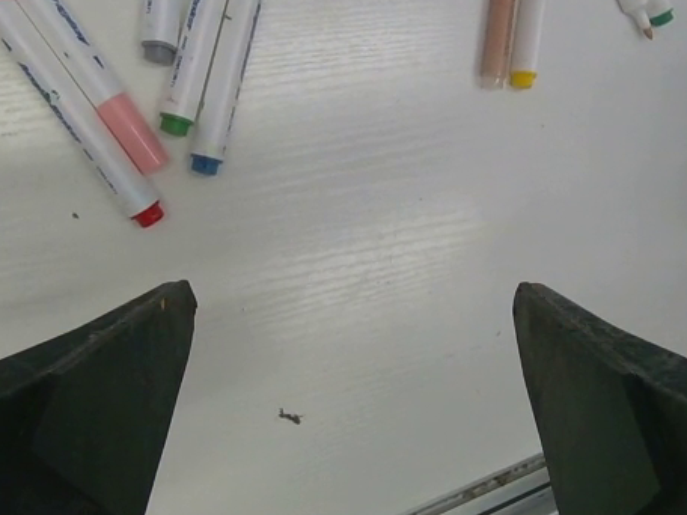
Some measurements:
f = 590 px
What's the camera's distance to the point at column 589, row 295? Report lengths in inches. Around 12.8 in.
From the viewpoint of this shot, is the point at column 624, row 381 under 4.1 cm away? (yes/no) No
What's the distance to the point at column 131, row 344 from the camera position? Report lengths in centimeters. It's about 11.5 cm away.
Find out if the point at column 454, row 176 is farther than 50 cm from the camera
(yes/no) No
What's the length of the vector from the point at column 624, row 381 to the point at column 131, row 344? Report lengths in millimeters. approx 87 mm
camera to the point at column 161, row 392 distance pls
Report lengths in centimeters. 13.2 cm from the camera.
